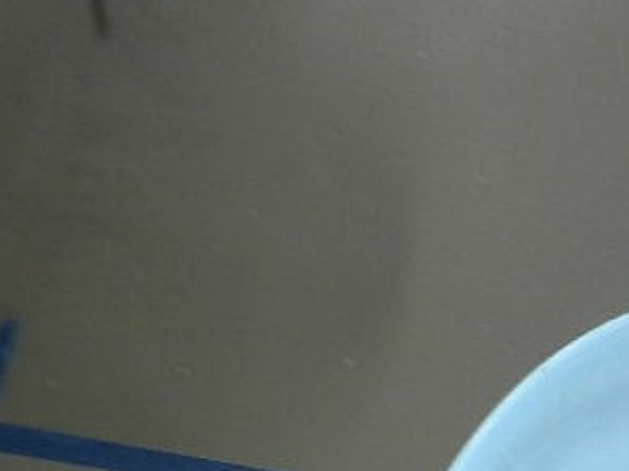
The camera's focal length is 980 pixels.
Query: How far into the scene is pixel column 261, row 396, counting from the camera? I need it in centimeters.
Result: 33.7
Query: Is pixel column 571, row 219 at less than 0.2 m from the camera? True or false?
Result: False.
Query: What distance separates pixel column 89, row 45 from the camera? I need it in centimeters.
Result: 33.2
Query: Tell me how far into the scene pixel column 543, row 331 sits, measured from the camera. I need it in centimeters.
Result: 37.5
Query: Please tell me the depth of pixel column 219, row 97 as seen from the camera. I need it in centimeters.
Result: 34.4
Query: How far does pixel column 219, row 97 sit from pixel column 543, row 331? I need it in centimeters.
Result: 15.1
